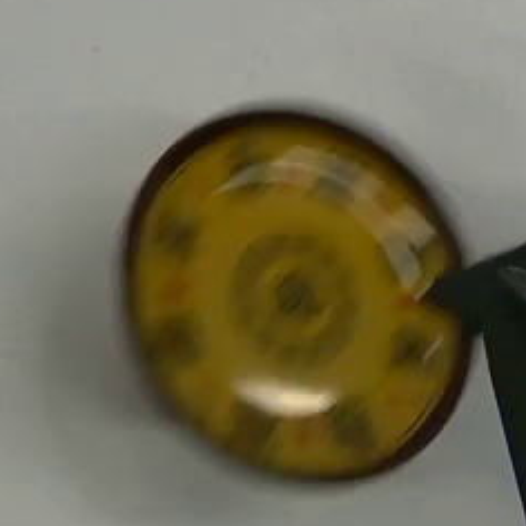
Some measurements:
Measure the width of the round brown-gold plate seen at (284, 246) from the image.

12.2 cm

